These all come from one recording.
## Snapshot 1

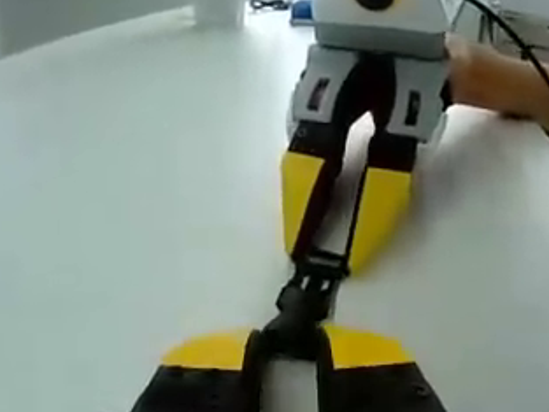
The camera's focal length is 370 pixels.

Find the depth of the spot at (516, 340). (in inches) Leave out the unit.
5.0
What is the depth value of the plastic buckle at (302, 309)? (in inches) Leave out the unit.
5.5
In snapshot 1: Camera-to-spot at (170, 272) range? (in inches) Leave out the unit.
6.7
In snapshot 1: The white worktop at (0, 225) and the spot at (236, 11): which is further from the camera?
spot at (236, 11)
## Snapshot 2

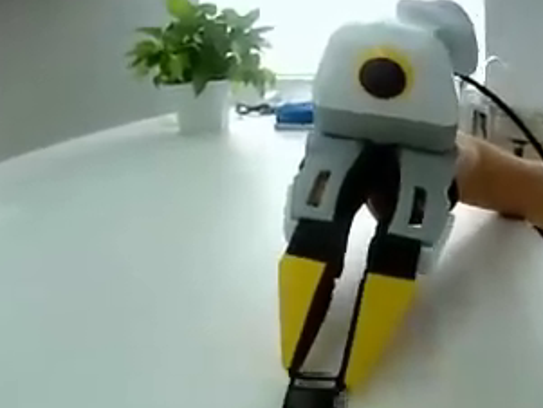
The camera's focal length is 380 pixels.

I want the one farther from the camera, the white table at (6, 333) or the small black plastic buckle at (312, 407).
white table
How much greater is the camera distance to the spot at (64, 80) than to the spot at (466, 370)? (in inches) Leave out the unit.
92.6
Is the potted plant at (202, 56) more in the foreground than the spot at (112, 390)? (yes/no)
No.
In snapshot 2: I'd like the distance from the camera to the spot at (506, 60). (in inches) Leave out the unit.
75.5
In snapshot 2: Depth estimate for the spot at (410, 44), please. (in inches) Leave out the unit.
6.5
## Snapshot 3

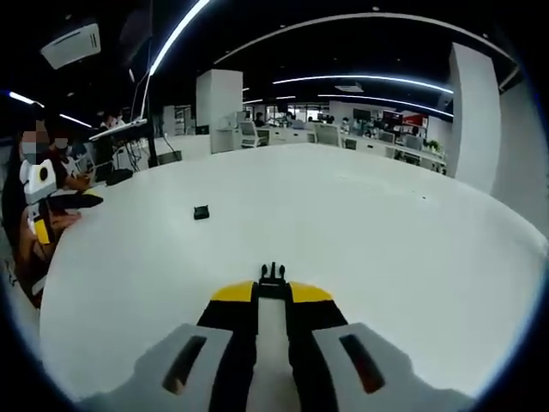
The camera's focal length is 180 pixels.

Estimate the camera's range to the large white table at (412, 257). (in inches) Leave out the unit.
5.8
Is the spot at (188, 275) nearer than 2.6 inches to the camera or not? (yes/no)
No.
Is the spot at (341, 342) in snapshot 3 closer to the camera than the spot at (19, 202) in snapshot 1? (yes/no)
Yes.
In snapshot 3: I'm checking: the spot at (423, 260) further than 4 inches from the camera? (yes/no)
Yes.
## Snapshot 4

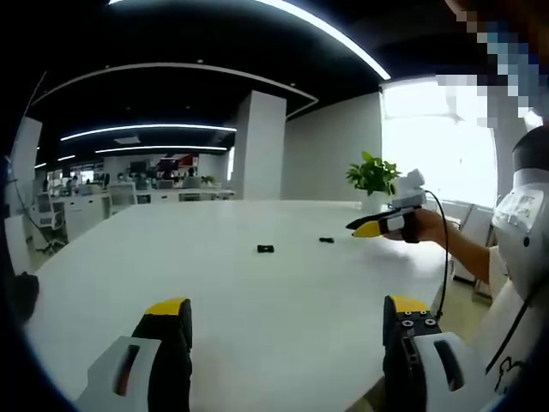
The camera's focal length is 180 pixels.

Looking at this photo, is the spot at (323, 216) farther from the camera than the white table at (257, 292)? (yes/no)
Yes.
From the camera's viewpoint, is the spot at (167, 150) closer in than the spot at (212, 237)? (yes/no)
No.
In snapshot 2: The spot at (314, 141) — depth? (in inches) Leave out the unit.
8.8
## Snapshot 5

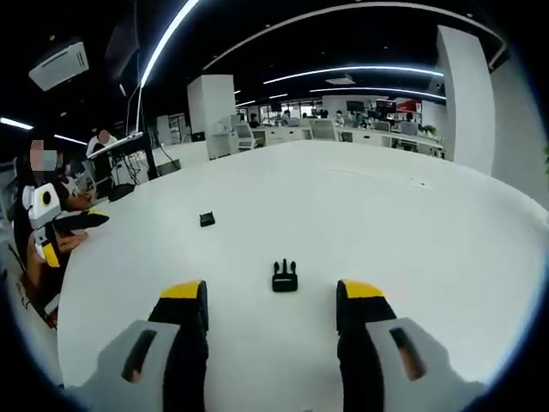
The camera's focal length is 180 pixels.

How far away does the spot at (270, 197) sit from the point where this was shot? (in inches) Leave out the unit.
11.9
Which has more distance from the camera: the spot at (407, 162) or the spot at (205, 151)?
spot at (205, 151)
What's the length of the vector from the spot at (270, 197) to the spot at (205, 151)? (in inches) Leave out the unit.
78.0
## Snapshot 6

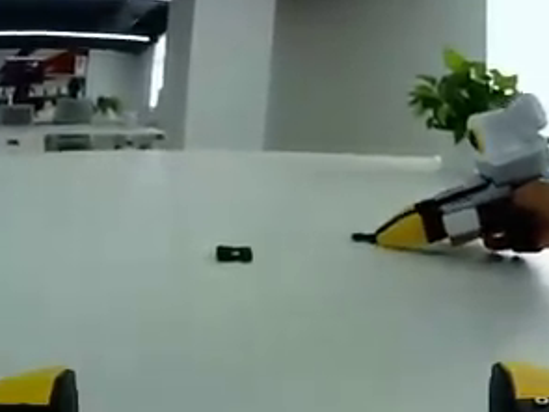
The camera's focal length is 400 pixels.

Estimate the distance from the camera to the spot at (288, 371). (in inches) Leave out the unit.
7.1
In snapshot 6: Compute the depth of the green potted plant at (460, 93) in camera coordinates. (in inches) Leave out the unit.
39.6
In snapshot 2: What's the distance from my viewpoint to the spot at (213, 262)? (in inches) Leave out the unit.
10.7
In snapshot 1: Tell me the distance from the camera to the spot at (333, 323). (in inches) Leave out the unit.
5.7
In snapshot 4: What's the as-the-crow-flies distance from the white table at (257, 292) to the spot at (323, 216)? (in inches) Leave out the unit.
22.6
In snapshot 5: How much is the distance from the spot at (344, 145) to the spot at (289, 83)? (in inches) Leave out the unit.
211.2
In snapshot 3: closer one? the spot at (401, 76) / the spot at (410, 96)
spot at (401, 76)
